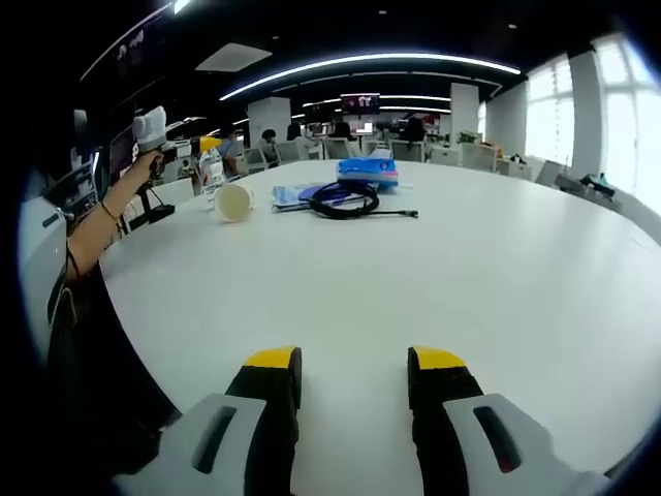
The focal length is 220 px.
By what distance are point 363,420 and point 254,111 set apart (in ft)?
21.11

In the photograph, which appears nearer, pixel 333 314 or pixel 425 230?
pixel 333 314

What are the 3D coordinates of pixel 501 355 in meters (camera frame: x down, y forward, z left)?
(0.075, 0.118, -0.113)

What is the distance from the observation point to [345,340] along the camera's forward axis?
0.15 meters

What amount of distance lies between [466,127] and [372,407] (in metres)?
6.52

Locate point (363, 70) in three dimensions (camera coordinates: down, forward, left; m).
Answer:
(-4.372, 3.861, -0.371)

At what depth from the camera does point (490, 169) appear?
2442 millimetres

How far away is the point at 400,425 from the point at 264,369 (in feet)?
0.26

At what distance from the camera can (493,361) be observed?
11.6 centimetres

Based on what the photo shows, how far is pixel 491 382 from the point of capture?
4.01 inches

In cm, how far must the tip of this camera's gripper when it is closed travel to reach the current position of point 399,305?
6.1

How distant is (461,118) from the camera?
14.694 feet

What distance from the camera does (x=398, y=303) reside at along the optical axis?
0.18 metres

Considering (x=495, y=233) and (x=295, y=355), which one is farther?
(x=495, y=233)

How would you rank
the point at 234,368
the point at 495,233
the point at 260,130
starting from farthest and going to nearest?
the point at 260,130 → the point at 495,233 → the point at 234,368

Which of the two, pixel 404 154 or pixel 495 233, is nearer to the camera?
pixel 495 233

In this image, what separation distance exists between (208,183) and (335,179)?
38.6 centimetres

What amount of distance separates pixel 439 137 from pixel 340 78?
9.655 ft

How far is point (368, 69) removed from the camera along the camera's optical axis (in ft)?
12.54

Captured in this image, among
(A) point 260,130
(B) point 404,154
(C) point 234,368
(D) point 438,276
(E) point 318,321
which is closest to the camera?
(C) point 234,368

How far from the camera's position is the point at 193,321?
160 mm

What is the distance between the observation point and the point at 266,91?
4260 mm

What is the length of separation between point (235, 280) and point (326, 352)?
0.14 metres

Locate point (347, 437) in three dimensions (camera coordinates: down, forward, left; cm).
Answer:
(9.9, 8.7, 0.0)

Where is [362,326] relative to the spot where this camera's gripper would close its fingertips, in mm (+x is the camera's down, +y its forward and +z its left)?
(0, 33, 0)

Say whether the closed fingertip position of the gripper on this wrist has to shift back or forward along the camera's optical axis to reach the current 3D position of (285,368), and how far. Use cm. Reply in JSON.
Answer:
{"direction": "back", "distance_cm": 4.2}

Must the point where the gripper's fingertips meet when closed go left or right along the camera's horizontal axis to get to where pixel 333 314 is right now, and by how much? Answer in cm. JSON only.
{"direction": "left", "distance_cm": 2.3}
